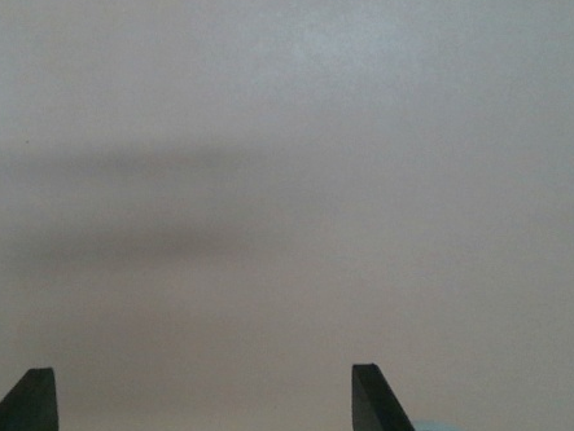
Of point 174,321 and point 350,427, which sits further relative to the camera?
point 350,427

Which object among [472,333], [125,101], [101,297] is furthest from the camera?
[472,333]

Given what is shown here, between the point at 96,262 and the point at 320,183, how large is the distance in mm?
284

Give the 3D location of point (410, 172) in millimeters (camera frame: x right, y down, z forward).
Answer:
(139, -50, 586)

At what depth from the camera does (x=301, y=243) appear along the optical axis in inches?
23.58

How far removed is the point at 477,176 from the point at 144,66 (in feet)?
1.302

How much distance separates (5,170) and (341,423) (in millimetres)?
520

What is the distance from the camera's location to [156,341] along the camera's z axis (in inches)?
24.36

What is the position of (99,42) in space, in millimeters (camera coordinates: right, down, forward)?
(-207, -192, 527)

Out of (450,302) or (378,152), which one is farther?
(450,302)

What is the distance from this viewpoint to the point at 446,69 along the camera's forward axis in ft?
1.835

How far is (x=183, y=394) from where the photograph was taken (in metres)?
0.639

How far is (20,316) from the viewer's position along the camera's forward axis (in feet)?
1.970

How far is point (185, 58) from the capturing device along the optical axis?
0.538 metres

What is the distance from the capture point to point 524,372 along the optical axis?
25.87 inches

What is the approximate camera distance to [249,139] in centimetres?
56.5

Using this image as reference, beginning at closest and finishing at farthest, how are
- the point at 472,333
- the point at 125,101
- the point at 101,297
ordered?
the point at 125,101
the point at 101,297
the point at 472,333

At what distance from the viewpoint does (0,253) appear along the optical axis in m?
0.579

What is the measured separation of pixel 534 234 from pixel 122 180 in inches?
19.09

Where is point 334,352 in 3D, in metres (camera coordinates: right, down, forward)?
(0.058, 0.169, 0.636)

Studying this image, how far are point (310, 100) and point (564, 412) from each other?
0.507 m

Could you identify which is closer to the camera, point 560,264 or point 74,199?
point 74,199

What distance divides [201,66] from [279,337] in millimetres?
336
